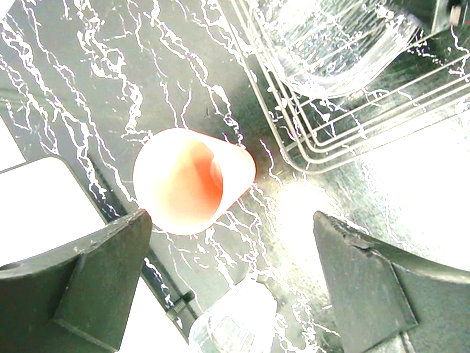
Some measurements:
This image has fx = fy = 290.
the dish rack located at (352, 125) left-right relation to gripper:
right
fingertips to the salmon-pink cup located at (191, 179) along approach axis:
0.128 metres
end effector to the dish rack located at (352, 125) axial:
0.158 metres
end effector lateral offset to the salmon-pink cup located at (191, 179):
left 0.050 metres
